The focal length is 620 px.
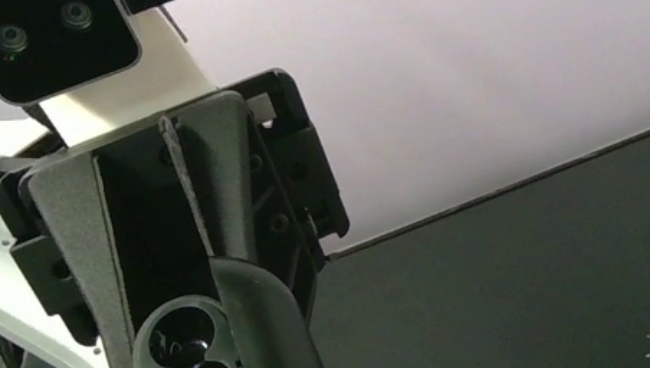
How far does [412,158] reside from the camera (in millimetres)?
793

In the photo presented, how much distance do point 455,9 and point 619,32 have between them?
232 mm

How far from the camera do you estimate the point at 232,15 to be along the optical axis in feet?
2.19

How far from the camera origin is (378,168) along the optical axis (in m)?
0.79

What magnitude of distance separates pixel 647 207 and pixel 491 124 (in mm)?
222

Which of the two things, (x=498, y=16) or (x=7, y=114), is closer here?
(x=7, y=114)

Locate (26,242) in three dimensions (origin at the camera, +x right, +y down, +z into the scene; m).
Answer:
(-0.092, 0.018, 0.203)

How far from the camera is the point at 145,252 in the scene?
0.609 feet

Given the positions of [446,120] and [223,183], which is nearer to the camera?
[223,183]

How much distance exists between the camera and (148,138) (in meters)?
0.19

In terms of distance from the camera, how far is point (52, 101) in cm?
20.3

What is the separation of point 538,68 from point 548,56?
1.9 cm

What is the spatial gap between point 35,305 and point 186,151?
1.076ft

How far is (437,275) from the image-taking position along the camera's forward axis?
66.2 cm

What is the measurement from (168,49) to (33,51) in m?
0.04

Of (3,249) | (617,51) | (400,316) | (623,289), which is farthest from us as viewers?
(617,51)

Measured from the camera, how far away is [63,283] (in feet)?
0.67

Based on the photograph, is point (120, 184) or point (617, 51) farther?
point (617, 51)

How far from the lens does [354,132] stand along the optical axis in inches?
29.91

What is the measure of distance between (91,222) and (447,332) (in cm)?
47.8

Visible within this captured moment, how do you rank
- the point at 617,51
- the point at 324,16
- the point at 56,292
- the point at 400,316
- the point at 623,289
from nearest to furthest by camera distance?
the point at 56,292, the point at 623,289, the point at 400,316, the point at 324,16, the point at 617,51

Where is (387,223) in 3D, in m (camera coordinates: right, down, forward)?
(0.085, 0.052, 0.832)

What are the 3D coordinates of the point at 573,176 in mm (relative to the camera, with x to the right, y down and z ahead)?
(299, -9, 727)
